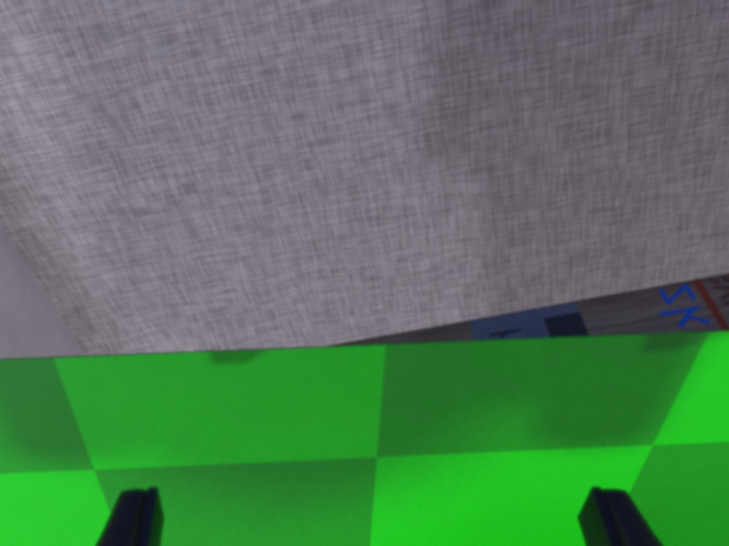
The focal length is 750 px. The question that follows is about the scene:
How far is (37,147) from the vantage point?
2.816 feet

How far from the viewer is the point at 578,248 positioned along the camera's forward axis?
3.432 feet

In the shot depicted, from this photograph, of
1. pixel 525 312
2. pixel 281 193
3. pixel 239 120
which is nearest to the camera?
pixel 525 312

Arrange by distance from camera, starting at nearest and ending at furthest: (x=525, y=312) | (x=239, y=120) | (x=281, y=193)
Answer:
(x=525, y=312) < (x=239, y=120) < (x=281, y=193)

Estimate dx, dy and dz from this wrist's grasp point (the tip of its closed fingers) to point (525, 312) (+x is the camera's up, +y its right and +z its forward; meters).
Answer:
(0.028, 0.034, 0.049)

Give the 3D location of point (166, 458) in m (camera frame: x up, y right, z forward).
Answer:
(-0.038, -0.040, 0.150)

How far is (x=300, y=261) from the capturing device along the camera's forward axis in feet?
3.33

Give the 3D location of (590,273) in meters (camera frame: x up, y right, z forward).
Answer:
(-0.001, 0.319, 1.081)

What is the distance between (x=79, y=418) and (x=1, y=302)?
85.0 centimetres

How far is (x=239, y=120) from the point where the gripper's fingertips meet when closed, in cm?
78.4

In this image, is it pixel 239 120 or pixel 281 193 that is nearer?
pixel 239 120

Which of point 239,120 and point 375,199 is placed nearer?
point 239,120

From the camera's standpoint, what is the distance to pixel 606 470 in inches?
6.56

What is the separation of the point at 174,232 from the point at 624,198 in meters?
0.58

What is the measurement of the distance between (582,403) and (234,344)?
3.265ft

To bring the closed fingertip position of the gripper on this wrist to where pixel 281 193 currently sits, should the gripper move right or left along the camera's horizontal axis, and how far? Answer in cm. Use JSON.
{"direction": "left", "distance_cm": 10.5}

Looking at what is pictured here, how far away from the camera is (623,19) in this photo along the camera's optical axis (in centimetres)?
82.7

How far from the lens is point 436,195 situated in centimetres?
96.1

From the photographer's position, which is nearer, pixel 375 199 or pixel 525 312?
pixel 525 312

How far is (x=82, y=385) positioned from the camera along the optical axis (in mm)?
133

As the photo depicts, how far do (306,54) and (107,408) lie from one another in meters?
0.73

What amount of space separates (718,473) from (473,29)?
71.5 centimetres

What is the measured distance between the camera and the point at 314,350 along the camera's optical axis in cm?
13.2

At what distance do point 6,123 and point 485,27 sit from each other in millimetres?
547

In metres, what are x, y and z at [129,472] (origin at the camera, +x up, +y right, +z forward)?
(-0.041, -0.049, 0.152)

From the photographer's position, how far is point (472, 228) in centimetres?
100.4
